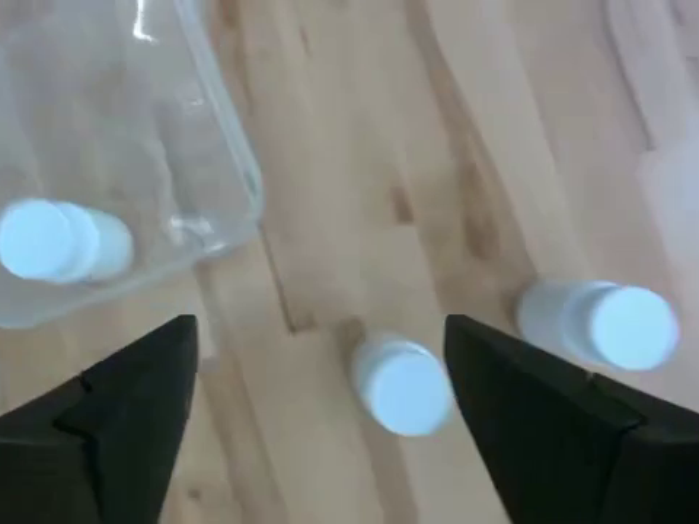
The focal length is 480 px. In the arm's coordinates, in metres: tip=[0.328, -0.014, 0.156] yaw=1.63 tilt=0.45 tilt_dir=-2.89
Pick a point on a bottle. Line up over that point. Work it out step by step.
Bottle: at (596, 320)
Going straight down, the gripper lands at: (333, 318)
Error right in the image: about 0.110 m
Error up in the image: about 0.001 m
Image right, in the arm's axes = (cos(yaw), sin(yaw)) = (cos(1.63), sin(1.63)) = (-0.059, 0.998)
Image up, in the arm's axes = (-sin(yaw), cos(yaw)) = (-0.998, -0.059)
Move = error right * image right + error up * image up = 0.110 * (-0.059, 0.998) + 0.001 * (-0.998, -0.059) = (-0.007, 0.110) m
Target = tip + move = (0.328, -0.014) + (-0.007, 0.110) = (0.321, 0.096) m
Length of the move = sqrt((-0.007)^2 + 0.110^2) = 0.110 m
Lined up before the move (within 0.02 m)? 0.110 >= 0.02, so no
